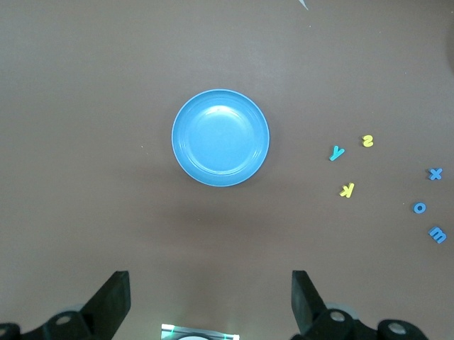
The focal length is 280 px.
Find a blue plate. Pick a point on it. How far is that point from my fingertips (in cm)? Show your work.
Where the fingertips would meet: at (211, 276), depth ≈ 16.4 cm
Blue plate: at (220, 131), depth ≈ 56.8 cm
Ahead = object depth - fingertip depth = 56.8 - 16.4 = 40.4 cm
Right of the fingertips ≈ -0.8 cm
Down from the fingertips ≈ -14.8 cm
Total distance = √(ahead² + right² + down²) = √(40.4² + (-0.8)² + (-14.8)²) = 43.0 cm
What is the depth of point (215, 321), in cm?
67.3
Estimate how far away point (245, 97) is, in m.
0.531
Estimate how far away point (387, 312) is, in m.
0.661
